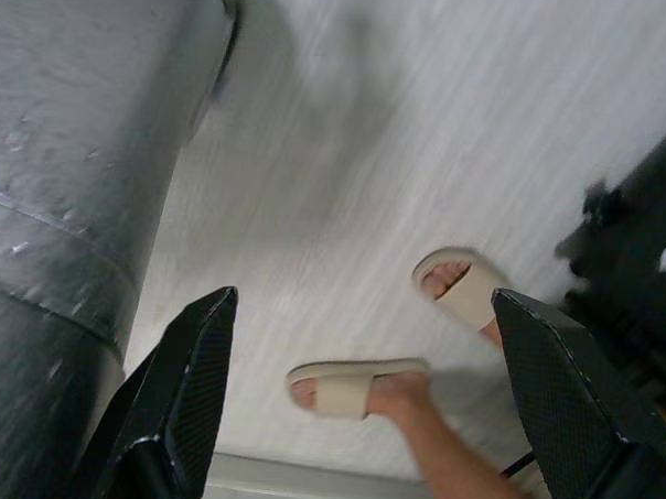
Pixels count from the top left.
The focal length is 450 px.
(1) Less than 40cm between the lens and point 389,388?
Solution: no
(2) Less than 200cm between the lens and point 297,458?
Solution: yes
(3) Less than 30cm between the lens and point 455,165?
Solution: no
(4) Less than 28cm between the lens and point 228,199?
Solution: no
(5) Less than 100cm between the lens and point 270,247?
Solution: yes
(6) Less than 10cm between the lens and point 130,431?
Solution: yes
